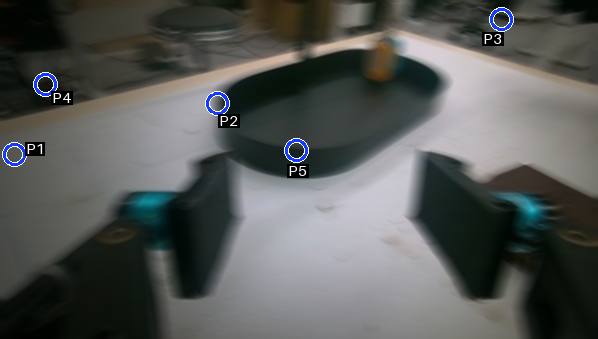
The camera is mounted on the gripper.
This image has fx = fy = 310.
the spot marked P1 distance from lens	0.25 meters
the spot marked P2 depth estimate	0.28 meters
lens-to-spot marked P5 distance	0.24 meters
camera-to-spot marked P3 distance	3.50 meters
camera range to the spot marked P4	1.56 meters
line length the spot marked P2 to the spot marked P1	0.17 meters
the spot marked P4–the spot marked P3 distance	4.32 meters
